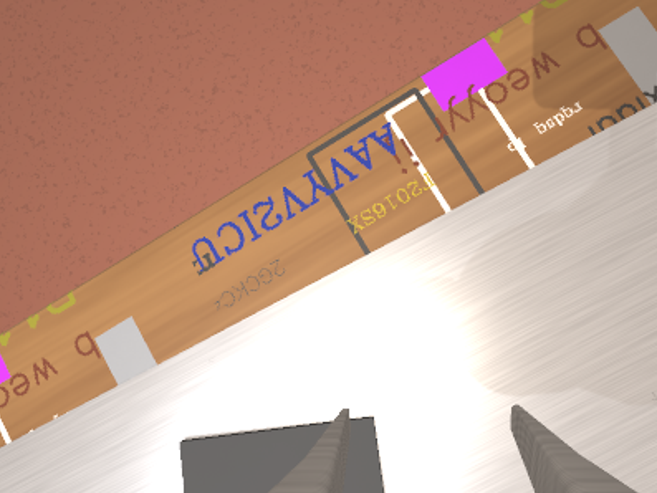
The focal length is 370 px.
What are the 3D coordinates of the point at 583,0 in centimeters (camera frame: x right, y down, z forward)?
(12.8, -12.0, 18.8)

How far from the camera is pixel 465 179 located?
18.2 cm

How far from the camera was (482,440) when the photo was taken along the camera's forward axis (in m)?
0.153

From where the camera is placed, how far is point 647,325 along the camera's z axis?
0.486 ft

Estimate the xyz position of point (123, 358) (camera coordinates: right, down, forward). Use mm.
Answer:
(-101, 60, 200)

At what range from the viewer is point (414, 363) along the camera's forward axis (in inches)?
6.59

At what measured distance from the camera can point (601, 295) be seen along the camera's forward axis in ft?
0.510

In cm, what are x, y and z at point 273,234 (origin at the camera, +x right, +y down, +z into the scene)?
(-2.5, -0.3, 19.7)

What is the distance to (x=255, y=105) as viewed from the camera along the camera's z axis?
3.404 ft

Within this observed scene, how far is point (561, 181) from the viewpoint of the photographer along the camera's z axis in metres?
0.170

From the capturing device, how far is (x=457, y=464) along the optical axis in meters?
0.154

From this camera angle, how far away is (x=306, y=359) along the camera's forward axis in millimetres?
179
